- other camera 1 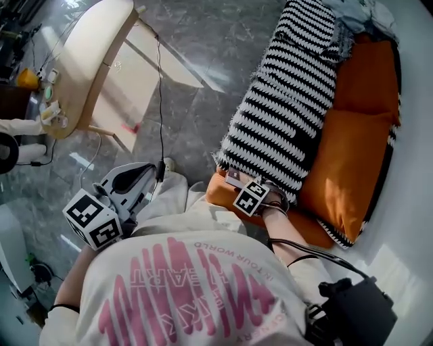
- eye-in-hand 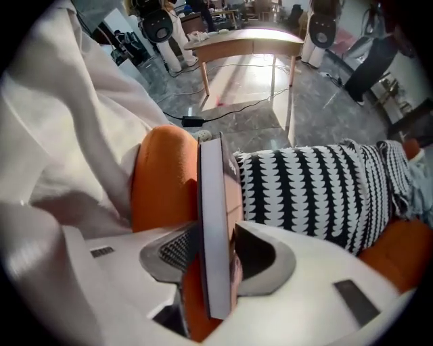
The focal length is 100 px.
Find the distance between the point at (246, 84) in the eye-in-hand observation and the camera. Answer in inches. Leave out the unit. 34.0
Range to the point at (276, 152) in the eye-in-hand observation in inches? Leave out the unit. 12.2
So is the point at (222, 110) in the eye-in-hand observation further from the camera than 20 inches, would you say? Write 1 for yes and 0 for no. 1
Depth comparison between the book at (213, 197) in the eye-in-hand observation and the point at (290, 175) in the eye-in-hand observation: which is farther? point at (290, 175) in the eye-in-hand observation
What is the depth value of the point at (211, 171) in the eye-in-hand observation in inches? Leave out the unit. 4.1
